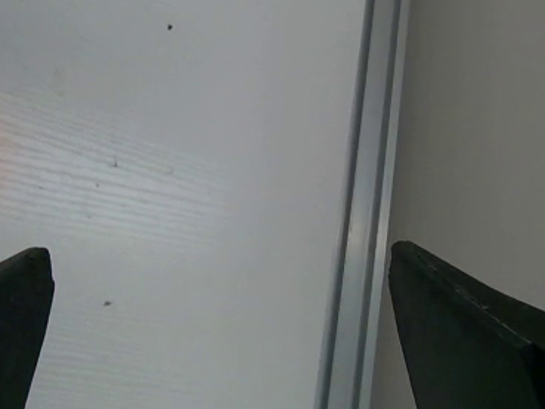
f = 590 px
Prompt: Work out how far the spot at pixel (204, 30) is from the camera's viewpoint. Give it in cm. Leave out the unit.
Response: 41

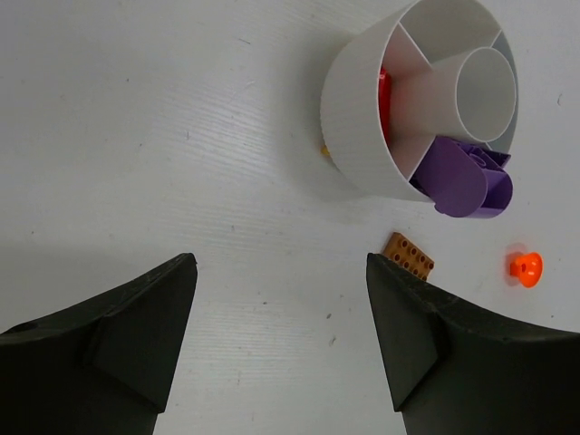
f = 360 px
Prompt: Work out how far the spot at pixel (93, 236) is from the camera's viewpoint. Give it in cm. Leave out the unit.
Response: 25

